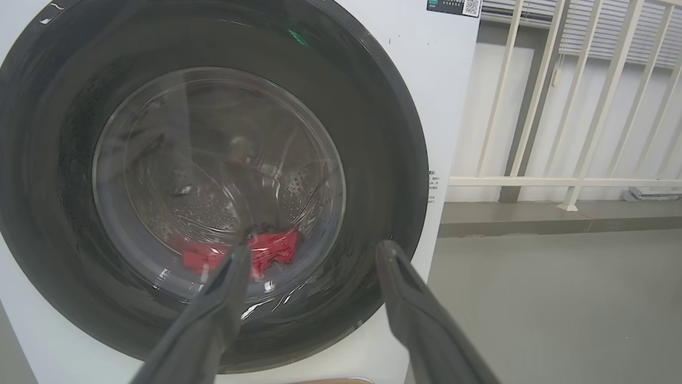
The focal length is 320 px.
the door at x=204, y=167 camera depth: 16.6in
excess range of the point at x=435, y=201 relative to the point at x=113, y=152: 3.7in
